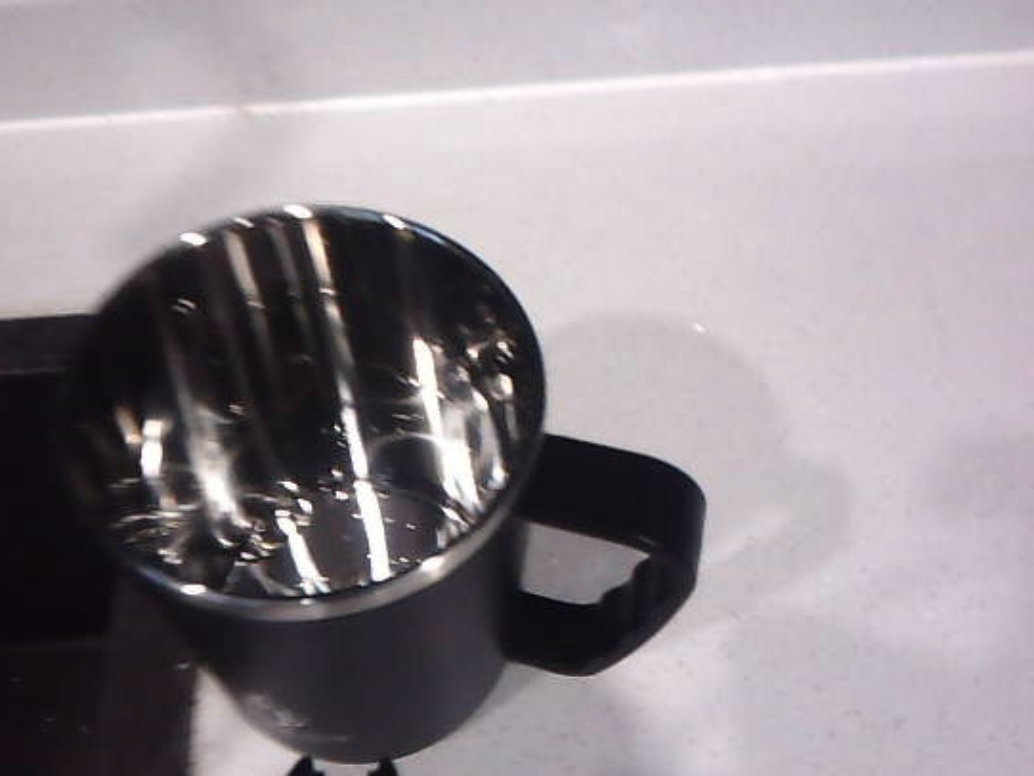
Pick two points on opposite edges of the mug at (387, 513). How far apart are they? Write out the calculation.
Real span ~ 12.6 cm
Opposite edges: (148, 262), (533, 666)
Apparent span = sqrt((533 - 148)**2 + (666 - 262)**2) = 558 px
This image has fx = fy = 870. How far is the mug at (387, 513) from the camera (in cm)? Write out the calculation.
Depth = focal length * real span / apparent span = 870 * 12.6 / 558 = 19.6 cm
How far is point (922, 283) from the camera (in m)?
0.30
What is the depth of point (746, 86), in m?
0.35
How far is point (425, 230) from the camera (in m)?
0.17
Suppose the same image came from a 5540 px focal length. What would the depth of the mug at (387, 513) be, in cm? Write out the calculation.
Depth = focal length * real span / apparent span = 5540 * 12.6 / 558 = 125.1 cm
